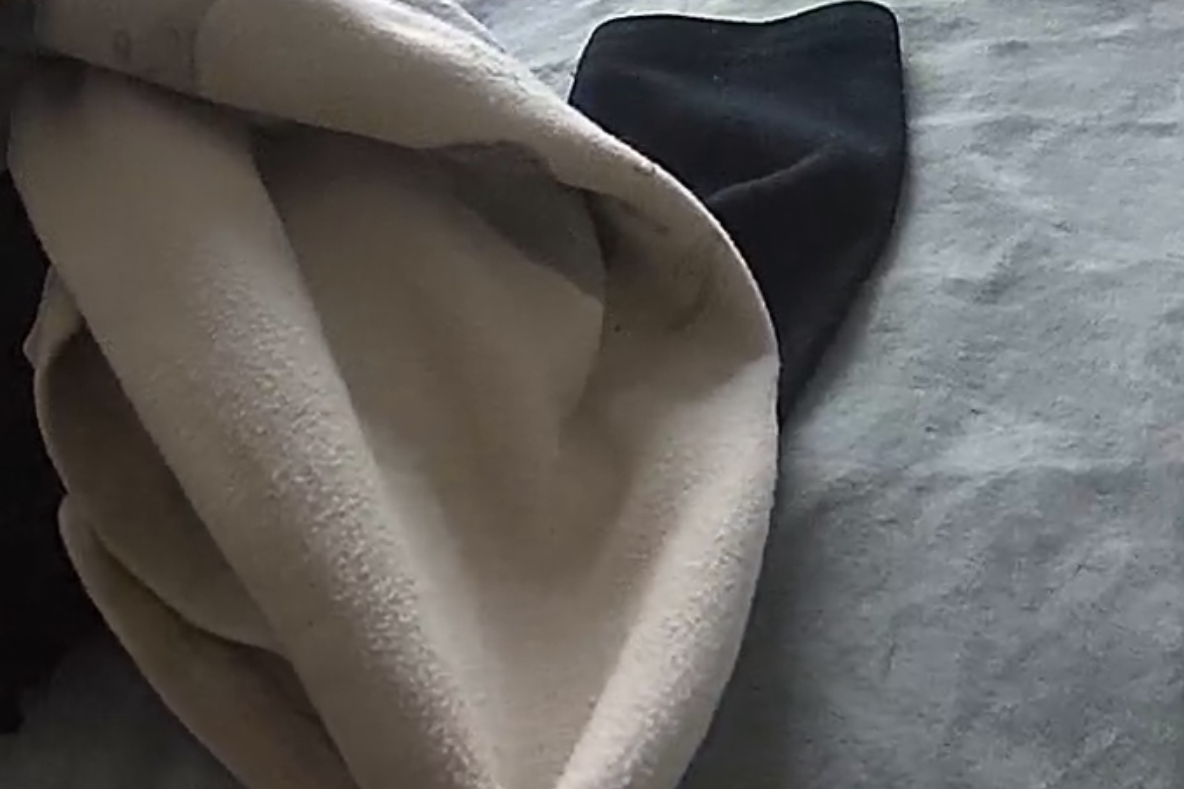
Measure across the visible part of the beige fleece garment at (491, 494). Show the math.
Physical size ≈ 10.4 cm
Endpoints: (169, 704), (765, 318)
Apparent size = √((765 - 169)² + (704 - 318)²) = 710 px
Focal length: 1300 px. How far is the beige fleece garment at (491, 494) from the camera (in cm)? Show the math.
Depth = focal length · physical size / apparent size = 1300 · 10.4 / 710 = 19.0 cm
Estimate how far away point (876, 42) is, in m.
0.322
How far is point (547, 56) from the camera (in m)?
0.381
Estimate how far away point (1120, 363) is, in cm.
23.8
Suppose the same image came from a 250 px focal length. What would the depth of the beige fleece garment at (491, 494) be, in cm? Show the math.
Depth = focal length · physical size / apparent size = 250 · 10.4 / 710 = 3.7 cm
